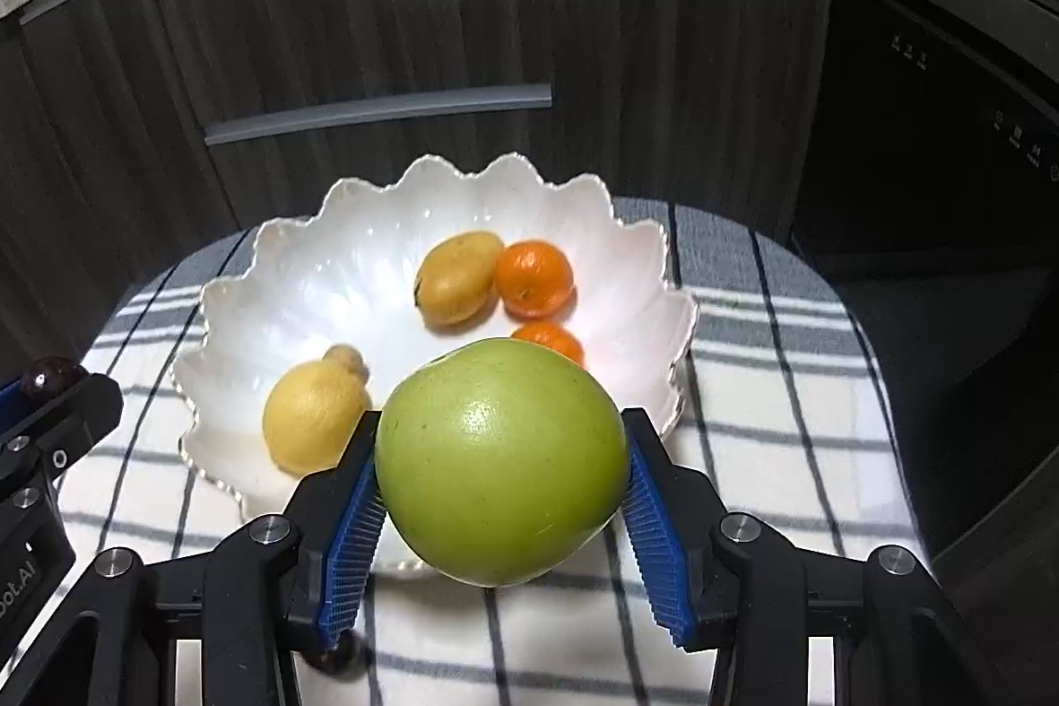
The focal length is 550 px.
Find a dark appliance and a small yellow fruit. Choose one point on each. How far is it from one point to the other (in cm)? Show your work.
Dark appliance: at (975, 213), depth ≈ 37.6 cm
Small yellow fruit: at (456, 273), depth ≈ 33.7 cm
Gap in the image plane ≈ 47.5 cm
Depth gap = 37.6 − 33.7 = 3.9 cm
Distance = √(gap in the image plane² + depth gap²) = √(47.5² + 3.9²) = 47.7 cm
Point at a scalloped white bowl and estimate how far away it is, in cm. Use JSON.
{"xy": [332, 277], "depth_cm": 37.2}
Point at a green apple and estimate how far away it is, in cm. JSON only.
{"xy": [501, 451], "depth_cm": 8.5}
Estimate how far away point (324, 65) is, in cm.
75.0
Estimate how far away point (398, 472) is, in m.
0.091
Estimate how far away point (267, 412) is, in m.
0.259
